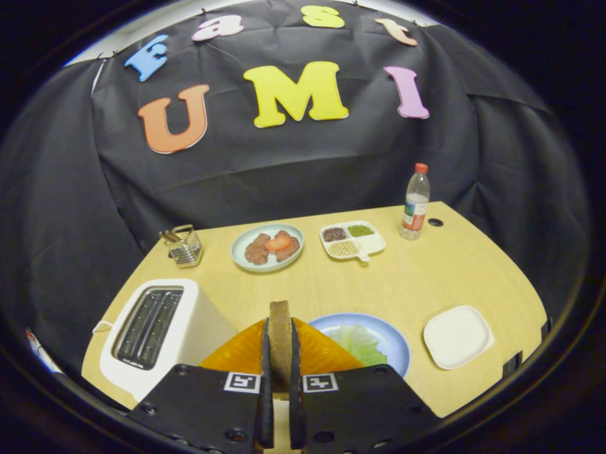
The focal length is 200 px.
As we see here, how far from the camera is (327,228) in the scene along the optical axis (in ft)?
1.99

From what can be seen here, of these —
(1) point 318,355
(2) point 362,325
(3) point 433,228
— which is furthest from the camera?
(3) point 433,228

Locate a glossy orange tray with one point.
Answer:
(320, 354)

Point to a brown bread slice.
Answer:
(279, 337)

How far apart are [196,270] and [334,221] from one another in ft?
1.52

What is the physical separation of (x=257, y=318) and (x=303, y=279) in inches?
5.84

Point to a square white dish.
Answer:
(457,336)

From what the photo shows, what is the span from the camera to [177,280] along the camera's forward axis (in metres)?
0.23

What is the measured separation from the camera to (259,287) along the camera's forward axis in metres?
0.43

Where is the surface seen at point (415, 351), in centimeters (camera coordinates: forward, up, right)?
(23.2, -23.3, 19.4)

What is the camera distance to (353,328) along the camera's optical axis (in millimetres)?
297

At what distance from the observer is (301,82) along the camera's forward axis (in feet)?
1.84

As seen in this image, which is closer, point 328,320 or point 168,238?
point 328,320

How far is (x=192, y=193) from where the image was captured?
0.72 meters

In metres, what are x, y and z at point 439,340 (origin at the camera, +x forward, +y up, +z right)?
(0.236, -0.223, 0.246)

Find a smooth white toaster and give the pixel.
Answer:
(166, 331)

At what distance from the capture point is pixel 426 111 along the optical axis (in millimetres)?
602

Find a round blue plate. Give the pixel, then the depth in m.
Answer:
(393,343), 0.250 m

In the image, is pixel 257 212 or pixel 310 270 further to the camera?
pixel 257 212

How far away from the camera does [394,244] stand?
524 mm

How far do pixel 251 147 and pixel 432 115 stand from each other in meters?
0.80

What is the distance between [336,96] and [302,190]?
0.46 meters
